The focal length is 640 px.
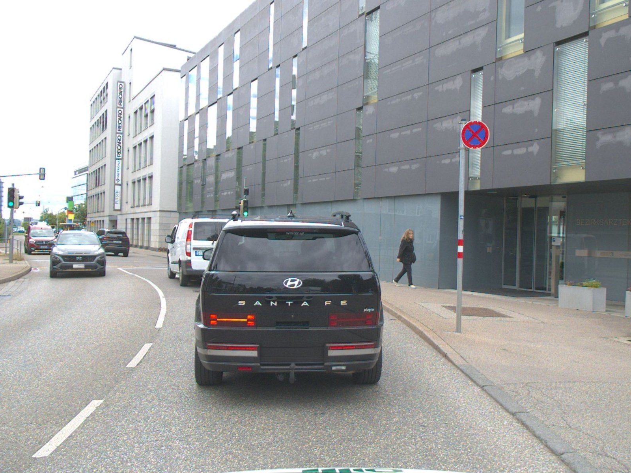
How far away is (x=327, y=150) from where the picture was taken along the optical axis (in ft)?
84.2

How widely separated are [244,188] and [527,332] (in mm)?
26124

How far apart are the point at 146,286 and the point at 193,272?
174 centimetres

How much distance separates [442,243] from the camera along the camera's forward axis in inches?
752

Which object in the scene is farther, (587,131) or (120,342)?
(587,131)

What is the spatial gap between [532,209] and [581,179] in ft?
19.8

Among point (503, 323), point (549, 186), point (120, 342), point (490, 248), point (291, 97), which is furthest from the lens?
point (291, 97)

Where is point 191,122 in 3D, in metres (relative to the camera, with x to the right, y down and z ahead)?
(-8.70, -7.67, 44.86)

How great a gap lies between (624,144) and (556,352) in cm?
688

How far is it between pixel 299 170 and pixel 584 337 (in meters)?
19.9

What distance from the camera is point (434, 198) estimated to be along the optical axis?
19503mm

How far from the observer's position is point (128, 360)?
7808mm

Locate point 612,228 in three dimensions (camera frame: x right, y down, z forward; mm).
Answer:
(7967, -213, 17049)

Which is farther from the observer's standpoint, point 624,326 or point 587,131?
point 587,131

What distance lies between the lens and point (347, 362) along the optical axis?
5614mm

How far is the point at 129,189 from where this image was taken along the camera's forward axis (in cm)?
6677

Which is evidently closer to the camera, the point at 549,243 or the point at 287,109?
the point at 549,243

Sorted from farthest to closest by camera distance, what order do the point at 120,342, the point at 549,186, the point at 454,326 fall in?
the point at 549,186, the point at 454,326, the point at 120,342

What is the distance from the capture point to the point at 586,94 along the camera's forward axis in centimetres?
1443

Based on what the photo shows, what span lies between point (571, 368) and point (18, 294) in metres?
14.1

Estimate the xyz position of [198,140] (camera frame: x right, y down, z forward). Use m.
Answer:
(-7.89, -6.16, 43.10)

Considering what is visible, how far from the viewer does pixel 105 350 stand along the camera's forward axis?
27.9 feet

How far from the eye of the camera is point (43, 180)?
54617 mm
